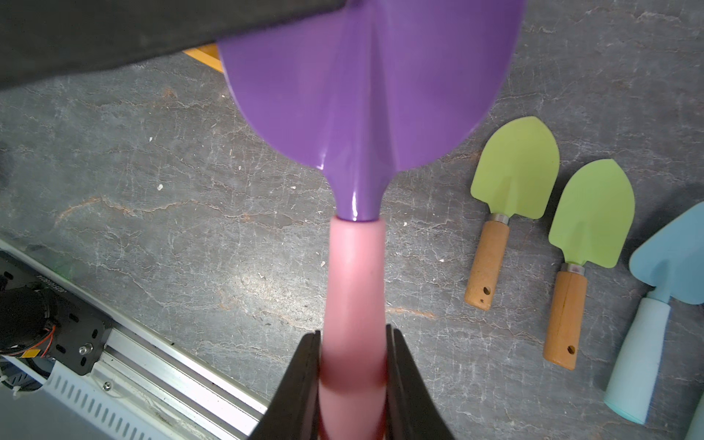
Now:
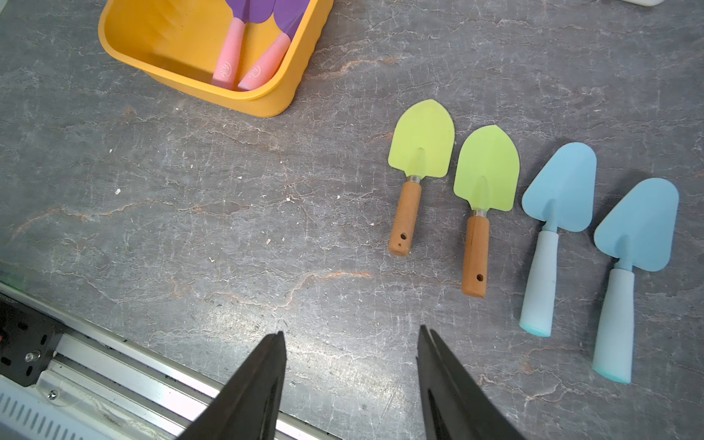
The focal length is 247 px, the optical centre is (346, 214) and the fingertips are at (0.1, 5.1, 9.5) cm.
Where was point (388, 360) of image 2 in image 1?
[444, 406]
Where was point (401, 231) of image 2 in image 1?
[484, 283]
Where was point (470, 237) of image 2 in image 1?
[562, 298]
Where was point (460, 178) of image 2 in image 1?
[557, 223]
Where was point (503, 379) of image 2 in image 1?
out of view
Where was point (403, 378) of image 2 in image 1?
[458, 427]
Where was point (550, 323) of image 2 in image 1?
[647, 411]
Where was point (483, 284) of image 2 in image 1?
[574, 357]
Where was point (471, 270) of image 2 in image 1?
[561, 337]
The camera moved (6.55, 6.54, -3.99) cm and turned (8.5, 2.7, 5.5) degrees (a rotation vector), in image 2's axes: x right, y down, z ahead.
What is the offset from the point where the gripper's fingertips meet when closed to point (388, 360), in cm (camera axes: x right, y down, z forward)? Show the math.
In image 1: (444, 406)
Lens distortion: small
With the camera's turn undone = (444, 406) rotated by (-8.5, -2.7, -5.5) degrees = (465, 456)
Parallax in y = 456 − 360 = 96 px
Pixels from centre = 456 − 214 = 242 px
Depth = (focal length × move down − pixels from centre × move ahead) / parallax = (247 × 6.54 − 242 × (-3.99)) / 96 = (1615.38 − (-965.58)) / 96 = 2580.96 / 96 = 26.9 cm
Right of the camera ≈ 4.5 cm
Down from the camera ≈ 14.8 cm
From the fingertips = (right, down, depth) − fingertips = (4.5, 14.8, 26.9) − (0.1, 5.1, 9.5) = (4.4, 9.7, 17.4) cm
Between the fingers? no
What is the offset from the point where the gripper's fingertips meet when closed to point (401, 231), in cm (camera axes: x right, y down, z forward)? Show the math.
In image 1: (484, 283)
Lens distortion: small
With the camera's turn undone = (484, 283) rotated by (-8.5, -2.7, -5.5) degrees = (483, 308)
Parallax in x = 483 − 401 = 82 px
Pixels from centre = 483 − 346 = 137 px
Depth = (focal length × move right − pixels from centre × move ahead) / parallax = (247 × 6.55 − 137 × (-3.99)) / 82 = (1617.85 − (-546.63)) / 82 = 2164.48 / 82 = 26.4 cm
Right of the camera ≈ 5.8 cm
Down from the camera ≈ 1.7 cm
From the fingertips = (right, down, depth) − fingertips = (5.8, 1.7, 26.4) − (0.1, 5.1, 9.5) = (5.7, -3.4, 16.9) cm
Between the fingers? no
